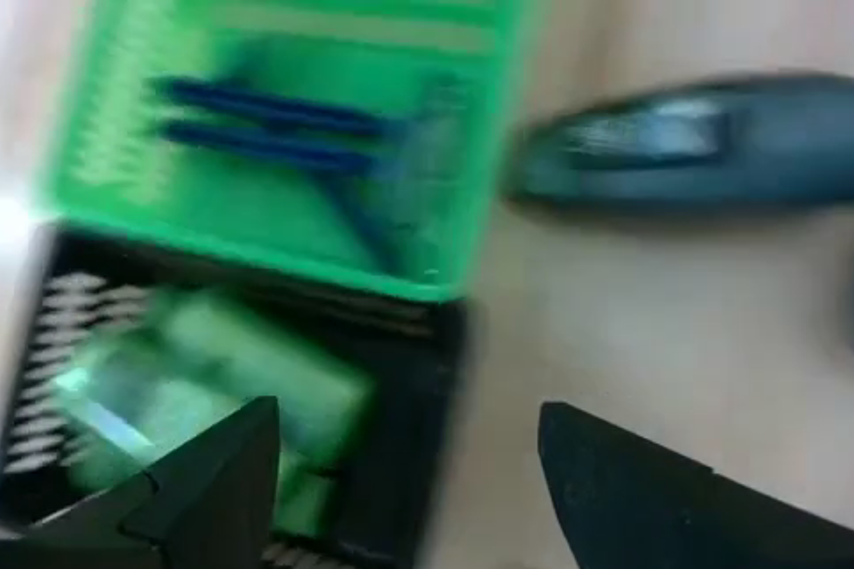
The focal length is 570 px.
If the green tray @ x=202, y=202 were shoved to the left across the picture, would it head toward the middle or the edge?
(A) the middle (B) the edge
B
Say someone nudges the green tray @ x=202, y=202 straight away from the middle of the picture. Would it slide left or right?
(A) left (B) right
A
